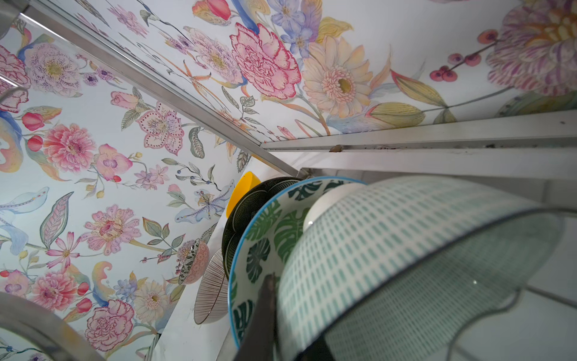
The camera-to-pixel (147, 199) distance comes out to six hundred eighty-six millimetres.
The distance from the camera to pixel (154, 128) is six hundred seventy-six millimetres.
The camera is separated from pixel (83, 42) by one hundred sixty-seven millimetres.
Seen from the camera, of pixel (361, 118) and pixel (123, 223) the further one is pixel (123, 223).
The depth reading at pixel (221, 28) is three hundred millimetres.
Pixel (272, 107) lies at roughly four hundred forty-nine millimetres from the camera.
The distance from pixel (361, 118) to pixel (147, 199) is seven hundred ten millimetres.
